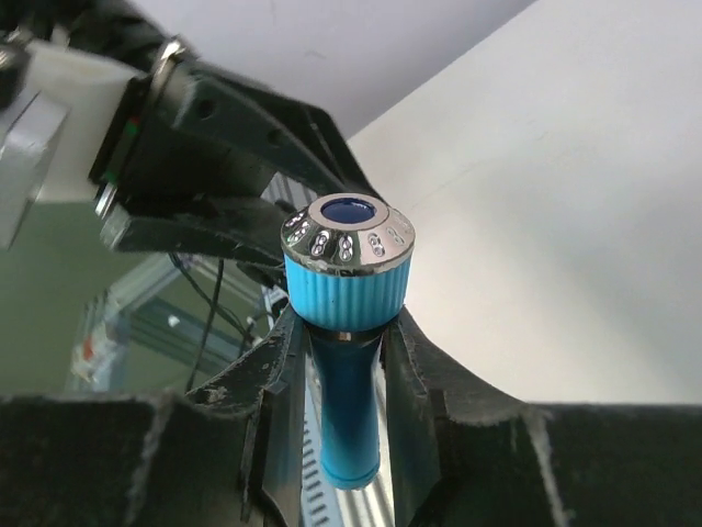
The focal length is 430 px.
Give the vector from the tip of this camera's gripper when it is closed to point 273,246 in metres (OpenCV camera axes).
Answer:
(-0.039, -0.025, 0.069)

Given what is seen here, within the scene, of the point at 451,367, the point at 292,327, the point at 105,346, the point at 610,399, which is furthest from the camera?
the point at 105,346

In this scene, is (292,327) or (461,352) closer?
(292,327)

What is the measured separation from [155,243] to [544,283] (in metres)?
0.351

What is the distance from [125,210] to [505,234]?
1.262ft

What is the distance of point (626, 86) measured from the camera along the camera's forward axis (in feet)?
1.565

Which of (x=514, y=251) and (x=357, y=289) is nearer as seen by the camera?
(x=357, y=289)

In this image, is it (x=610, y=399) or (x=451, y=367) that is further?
(x=610, y=399)

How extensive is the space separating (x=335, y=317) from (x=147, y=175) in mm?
111

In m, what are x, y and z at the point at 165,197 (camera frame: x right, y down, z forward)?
(-0.087, -0.030, 0.195)

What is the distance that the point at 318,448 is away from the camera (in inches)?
17.52

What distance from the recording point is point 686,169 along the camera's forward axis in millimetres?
394

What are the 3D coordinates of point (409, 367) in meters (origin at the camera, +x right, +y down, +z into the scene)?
(0.012, 0.022, 0.090)

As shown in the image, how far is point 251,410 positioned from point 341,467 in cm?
9.5

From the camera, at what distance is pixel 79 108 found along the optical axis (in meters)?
0.150

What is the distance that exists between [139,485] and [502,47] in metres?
0.723

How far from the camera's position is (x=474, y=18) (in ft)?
2.287

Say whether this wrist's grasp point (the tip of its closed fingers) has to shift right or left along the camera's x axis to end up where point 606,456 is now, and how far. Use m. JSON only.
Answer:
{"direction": "right", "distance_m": 0.021}

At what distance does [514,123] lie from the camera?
21.13 inches

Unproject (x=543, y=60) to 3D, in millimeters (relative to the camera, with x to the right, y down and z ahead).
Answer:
(253, -270, 569)

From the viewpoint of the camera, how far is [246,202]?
0.242 metres

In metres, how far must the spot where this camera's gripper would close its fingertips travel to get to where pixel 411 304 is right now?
0.337

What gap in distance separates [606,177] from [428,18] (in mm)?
414

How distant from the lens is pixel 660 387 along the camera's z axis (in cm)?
32.0

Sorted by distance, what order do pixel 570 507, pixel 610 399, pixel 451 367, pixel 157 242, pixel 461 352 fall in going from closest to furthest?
pixel 570 507 → pixel 451 367 → pixel 157 242 → pixel 610 399 → pixel 461 352

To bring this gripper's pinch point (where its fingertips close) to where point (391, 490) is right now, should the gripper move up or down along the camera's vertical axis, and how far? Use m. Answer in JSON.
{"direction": "down", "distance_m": 0.188}

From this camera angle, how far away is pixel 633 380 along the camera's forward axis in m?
0.331
